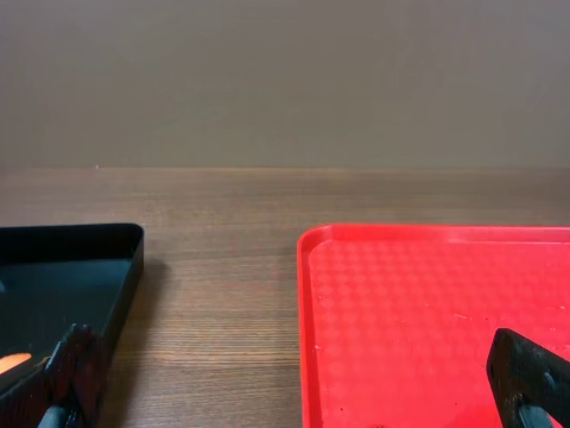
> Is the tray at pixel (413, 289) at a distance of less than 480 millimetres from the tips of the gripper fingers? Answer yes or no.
yes
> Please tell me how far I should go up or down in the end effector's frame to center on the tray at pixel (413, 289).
down by 155 millimetres
